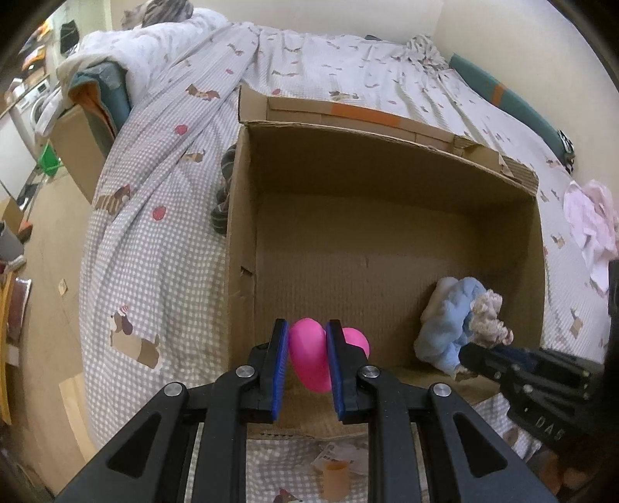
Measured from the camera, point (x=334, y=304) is 21.7 cm away.
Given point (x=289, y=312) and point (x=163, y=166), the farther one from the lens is point (x=163, y=166).
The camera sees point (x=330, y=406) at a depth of 15.0 cm.
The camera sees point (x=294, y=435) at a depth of 11.1 cm.
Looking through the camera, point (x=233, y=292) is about 12.0 cm away.
